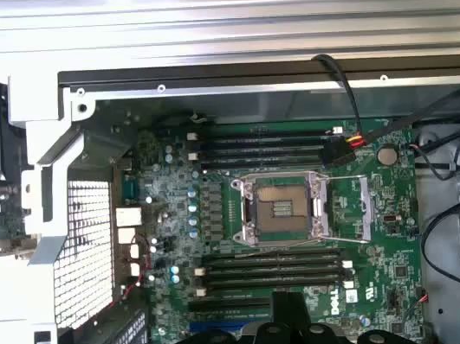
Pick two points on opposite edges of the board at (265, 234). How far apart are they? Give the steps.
Real size ~ 28.2 cm
Edge pixels: (148, 238), (417, 229)
Apparent size = sqrt((417 - 148)**2 + (238 - 229)**2) = 269 px
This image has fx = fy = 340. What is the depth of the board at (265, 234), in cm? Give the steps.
Distance from the camera = focal length * real size / apparent size = 340 * 28.2 / 269 = 35.6 cm
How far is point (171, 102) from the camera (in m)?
0.272
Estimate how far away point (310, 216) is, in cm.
35.6
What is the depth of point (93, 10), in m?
0.384
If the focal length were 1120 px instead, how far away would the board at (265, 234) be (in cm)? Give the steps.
Distance from the camera = focal length * real size / apparent size = 1120 * 28.2 / 269 = 117.4 cm
